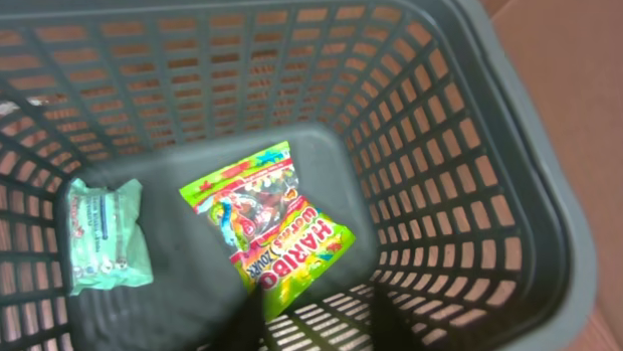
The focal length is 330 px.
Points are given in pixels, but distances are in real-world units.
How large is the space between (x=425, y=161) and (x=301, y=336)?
0.209 m

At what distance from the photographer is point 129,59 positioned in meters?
0.255

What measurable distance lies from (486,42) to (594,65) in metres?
0.361

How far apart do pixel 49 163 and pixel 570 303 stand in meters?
0.455

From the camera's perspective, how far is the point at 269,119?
16.46 inches

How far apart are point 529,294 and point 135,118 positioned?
1.221 ft

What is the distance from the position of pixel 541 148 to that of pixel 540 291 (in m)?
0.101

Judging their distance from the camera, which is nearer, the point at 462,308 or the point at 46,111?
the point at 462,308

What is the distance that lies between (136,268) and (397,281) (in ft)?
0.917

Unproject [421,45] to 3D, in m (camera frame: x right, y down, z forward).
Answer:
(0.102, -0.120, 0.301)

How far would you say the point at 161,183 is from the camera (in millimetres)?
398

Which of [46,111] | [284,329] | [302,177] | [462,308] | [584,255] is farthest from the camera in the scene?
[302,177]

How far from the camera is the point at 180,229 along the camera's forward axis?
0.390 m

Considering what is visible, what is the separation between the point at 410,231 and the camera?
0.377 metres

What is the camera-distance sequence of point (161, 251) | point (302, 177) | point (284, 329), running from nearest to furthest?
point (284, 329)
point (161, 251)
point (302, 177)

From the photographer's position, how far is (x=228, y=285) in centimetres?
38.7

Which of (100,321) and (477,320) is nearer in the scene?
(477,320)

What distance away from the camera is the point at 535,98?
0.566 meters

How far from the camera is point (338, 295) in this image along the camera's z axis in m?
0.394

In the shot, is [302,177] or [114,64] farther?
[302,177]

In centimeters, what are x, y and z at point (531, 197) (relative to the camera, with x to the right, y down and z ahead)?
(16.4, 1.7, 24.1)

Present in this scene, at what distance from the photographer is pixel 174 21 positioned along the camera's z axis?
0.236 m

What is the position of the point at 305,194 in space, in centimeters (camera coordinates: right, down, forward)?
(-0.8, 2.6, 44.5)
